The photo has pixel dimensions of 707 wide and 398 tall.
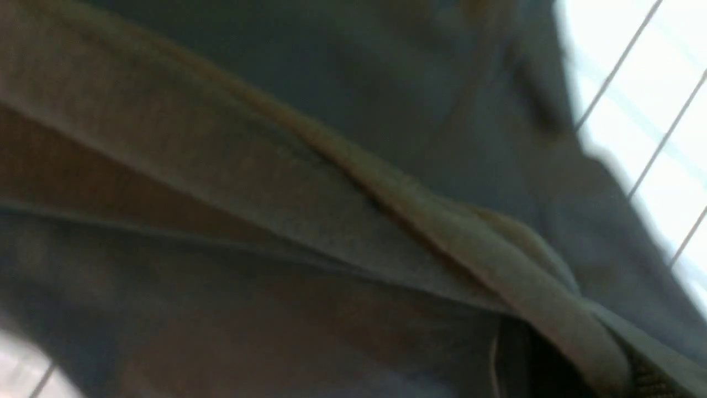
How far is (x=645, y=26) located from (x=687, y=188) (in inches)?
3.43

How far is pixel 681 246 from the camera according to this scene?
0.884 ft

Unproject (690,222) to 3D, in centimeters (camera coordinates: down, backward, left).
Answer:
(0.8, -26.9, -17.4)

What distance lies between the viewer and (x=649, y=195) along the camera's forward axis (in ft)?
0.849

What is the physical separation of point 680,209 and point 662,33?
9.1 centimetres

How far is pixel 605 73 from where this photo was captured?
9.48 inches

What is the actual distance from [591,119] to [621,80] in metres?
0.024

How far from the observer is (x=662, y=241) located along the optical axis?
10.45 inches

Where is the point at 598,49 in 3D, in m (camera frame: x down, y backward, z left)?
(-0.075, -0.238, -0.111)

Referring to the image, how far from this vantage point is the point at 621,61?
0.242m

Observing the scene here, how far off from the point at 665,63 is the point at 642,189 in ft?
0.207

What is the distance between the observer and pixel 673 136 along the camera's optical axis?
25.7 centimetres

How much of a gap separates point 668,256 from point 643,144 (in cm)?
6.3

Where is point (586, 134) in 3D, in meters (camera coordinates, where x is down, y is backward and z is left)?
(-0.036, -0.243, -0.108)

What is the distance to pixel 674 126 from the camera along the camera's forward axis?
0.257m

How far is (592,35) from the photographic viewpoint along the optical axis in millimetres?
236

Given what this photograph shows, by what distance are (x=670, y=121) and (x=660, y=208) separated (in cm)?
4.4

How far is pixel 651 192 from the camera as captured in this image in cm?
25.9
